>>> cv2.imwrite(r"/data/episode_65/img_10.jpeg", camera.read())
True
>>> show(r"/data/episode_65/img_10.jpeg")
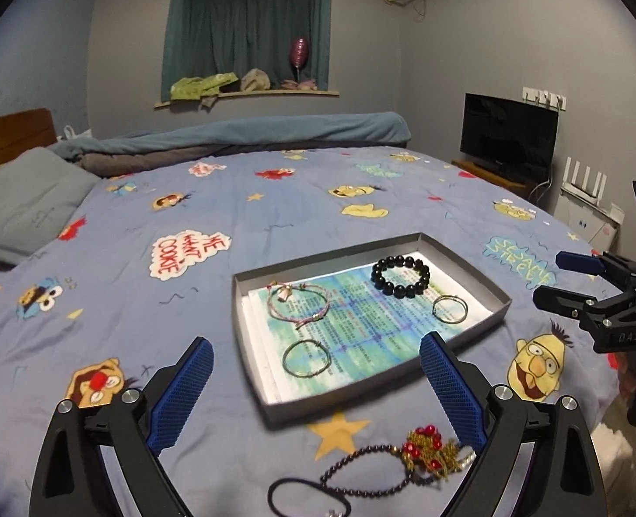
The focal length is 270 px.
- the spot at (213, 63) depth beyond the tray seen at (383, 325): 70 in
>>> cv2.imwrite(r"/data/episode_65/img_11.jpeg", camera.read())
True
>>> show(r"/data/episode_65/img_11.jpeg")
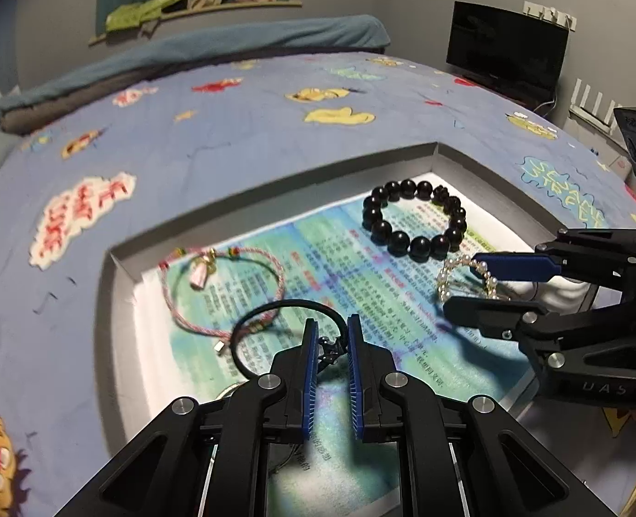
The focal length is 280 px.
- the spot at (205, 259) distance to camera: 7 in
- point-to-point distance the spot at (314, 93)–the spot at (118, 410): 21 in
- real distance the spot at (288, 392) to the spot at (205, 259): 5 in
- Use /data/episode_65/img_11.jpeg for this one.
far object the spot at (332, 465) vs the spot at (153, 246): the spot at (153, 246)
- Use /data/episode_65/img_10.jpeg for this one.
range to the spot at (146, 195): 27 in
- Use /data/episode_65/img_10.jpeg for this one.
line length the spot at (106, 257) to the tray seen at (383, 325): 19 in
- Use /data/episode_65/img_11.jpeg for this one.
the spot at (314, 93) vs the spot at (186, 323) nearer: the spot at (186, 323)
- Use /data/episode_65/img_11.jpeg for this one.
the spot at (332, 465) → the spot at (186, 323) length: 4 in
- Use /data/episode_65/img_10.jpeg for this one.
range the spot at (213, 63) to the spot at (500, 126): 103 in
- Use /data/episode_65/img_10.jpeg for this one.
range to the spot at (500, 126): 48 in
